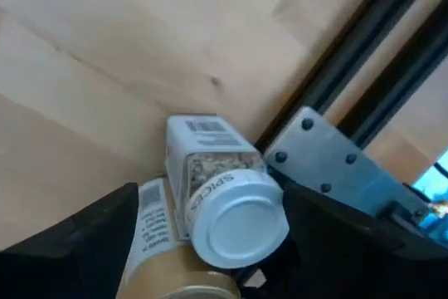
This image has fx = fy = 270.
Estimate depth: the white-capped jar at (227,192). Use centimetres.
~11.4 cm.
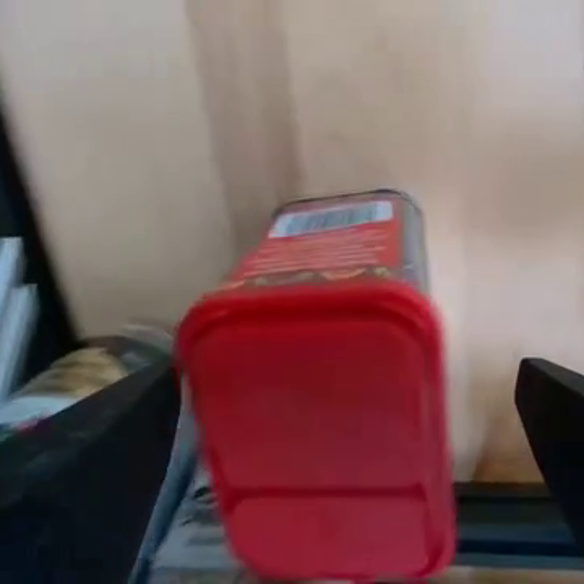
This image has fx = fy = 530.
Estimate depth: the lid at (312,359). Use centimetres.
~9.2 cm.
